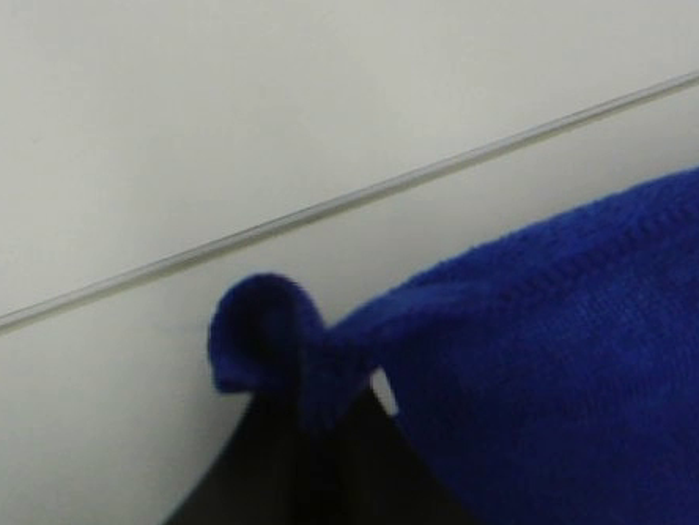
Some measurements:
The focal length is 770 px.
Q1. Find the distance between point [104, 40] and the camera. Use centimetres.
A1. roughly 21.8 cm

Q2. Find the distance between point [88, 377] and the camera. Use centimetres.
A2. roughly 17.8 cm

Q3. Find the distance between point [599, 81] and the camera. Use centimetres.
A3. roughly 21.9 cm

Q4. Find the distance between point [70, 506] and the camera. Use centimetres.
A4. roughly 16.6 cm

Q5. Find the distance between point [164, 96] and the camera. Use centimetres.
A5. roughly 21.1 cm

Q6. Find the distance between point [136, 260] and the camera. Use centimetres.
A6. roughly 19.1 cm

